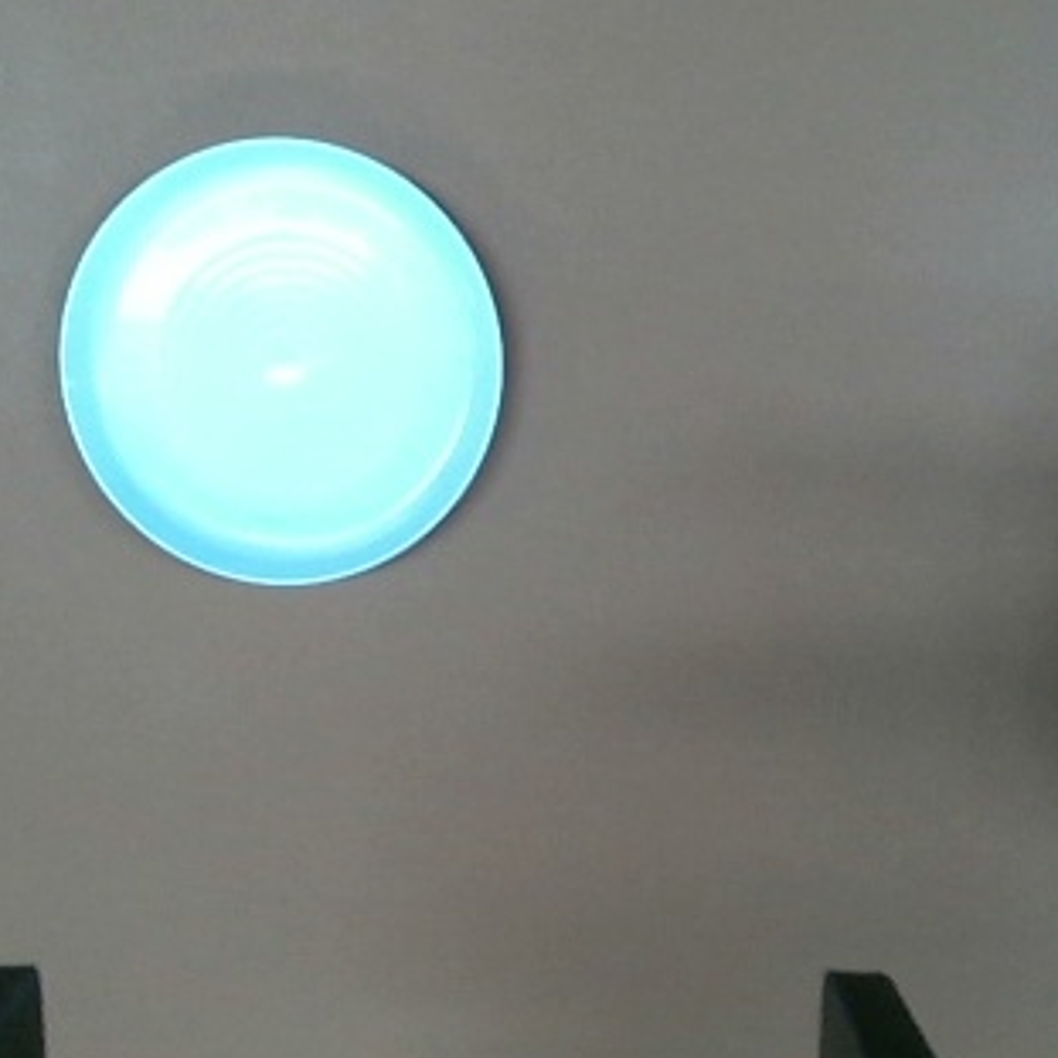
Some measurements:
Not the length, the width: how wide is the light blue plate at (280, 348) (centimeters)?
I'd put it at 18.6 cm.
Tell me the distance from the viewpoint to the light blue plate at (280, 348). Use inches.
Around 22.2 in.
